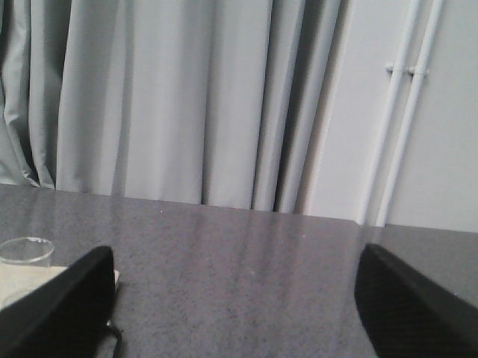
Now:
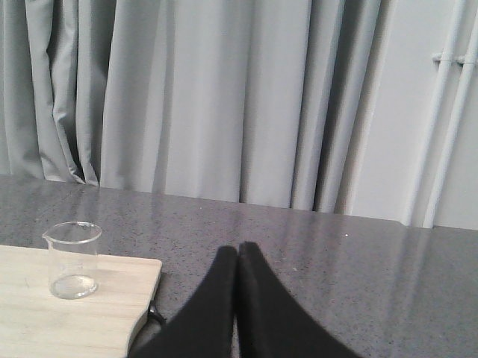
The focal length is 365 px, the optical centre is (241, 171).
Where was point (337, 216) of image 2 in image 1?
[295, 217]
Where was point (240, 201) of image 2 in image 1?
[202, 202]
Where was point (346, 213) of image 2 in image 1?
[304, 212]
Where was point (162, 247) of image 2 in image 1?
[120, 255]
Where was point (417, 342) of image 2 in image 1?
[363, 342]
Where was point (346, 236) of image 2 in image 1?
[303, 236]
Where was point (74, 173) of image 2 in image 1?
[28, 176]
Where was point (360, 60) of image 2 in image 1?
[318, 65]
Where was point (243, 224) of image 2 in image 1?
[204, 228]
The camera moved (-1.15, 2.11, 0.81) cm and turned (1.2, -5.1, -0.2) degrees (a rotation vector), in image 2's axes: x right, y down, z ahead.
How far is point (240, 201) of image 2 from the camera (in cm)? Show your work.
Match in image 1: (202, 202)
Lens distortion: small
Corrected for the turn = (202, 202) rotated by (-1.2, 5.1, 0.2) degrees = (234, 209)
Disparity in y = 209 - 201 = 8 px, too small to triangulate
Depth ≈ 80.2 cm
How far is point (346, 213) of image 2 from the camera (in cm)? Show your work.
Match in image 1: (304, 212)
Lens distortion: small
Corrected for the turn = (304, 212) rotated by (-1.2, 5.1, 0.2) degrees = (338, 221)
Disparity in x = 338 - 346 = -8 px, too small to triangulate
Depth ≈ 80.7 cm
